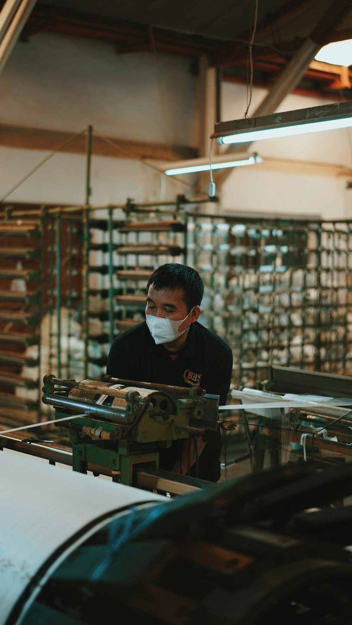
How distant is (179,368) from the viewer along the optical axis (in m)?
2.14

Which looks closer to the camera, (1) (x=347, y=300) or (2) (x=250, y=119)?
(2) (x=250, y=119)

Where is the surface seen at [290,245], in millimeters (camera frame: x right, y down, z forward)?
(1035, -607, 5824)

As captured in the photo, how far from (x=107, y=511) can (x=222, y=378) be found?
1.05 m

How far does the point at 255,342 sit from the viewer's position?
5.77 m

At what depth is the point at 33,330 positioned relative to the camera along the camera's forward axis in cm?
532

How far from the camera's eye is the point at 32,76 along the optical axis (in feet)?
21.4

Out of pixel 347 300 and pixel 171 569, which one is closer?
pixel 171 569

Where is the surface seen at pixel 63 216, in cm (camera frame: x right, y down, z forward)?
(-101, -86, 578)

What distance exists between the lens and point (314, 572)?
0.83 m

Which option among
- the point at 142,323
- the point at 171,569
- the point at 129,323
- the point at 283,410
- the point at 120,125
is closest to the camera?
the point at 171,569

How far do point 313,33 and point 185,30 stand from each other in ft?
3.69

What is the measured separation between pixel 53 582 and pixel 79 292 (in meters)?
5.99

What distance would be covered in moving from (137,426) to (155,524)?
64 cm

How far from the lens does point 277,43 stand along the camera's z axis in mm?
6453

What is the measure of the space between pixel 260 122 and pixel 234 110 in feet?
18.6

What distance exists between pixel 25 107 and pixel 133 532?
20.3 ft

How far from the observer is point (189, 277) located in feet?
6.97

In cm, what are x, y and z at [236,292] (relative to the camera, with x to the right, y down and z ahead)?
(52, -17, 562)

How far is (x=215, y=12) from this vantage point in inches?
202

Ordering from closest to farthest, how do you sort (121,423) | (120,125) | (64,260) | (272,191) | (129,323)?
(121,423) → (129,323) → (64,260) → (120,125) → (272,191)

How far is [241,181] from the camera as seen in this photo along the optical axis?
8227mm

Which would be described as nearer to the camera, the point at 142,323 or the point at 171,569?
the point at 171,569
